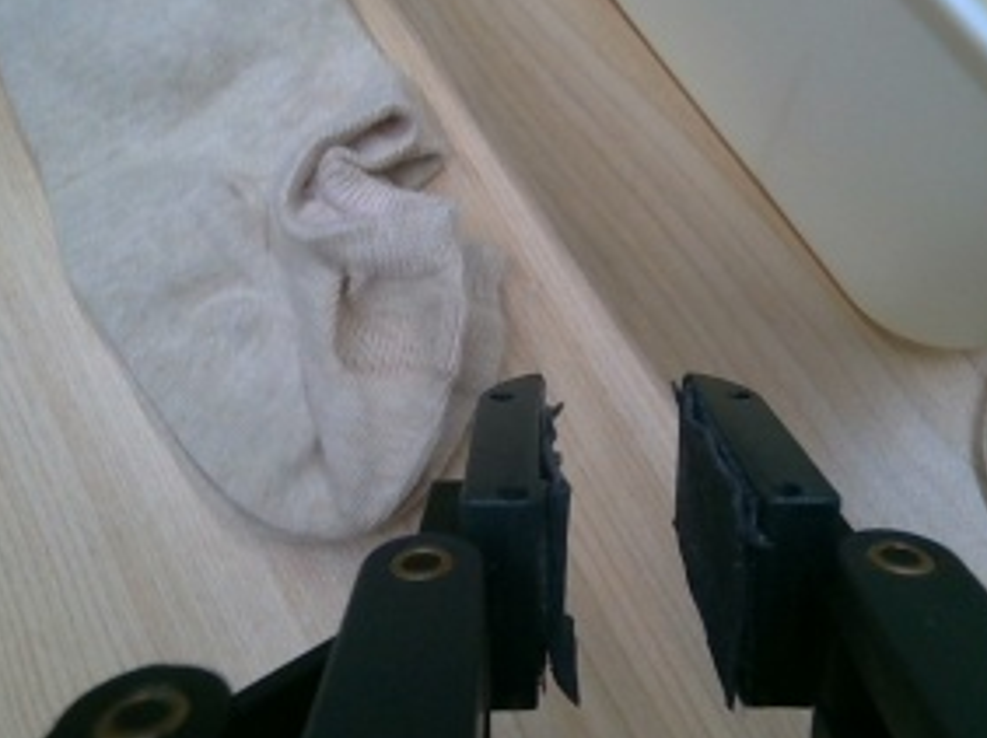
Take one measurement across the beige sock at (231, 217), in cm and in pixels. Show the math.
Actual span ≈ 8.7 cm
Opposite edges: (79, 296), (424, 119)
Span in the image = √((424 - 79)² + (296 - 119)²) = 388 px
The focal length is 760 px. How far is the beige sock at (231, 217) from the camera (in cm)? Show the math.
Depth = focal length · actual span / span in the image = 760 · 8.7 / 388 = 17.0 cm
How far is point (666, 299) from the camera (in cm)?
16.4
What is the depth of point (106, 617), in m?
0.153
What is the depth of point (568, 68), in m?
0.179
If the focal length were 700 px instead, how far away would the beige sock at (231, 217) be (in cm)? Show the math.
Depth = focal length · actual span / span in the image = 700 · 8.7 / 388 = 15.7 cm
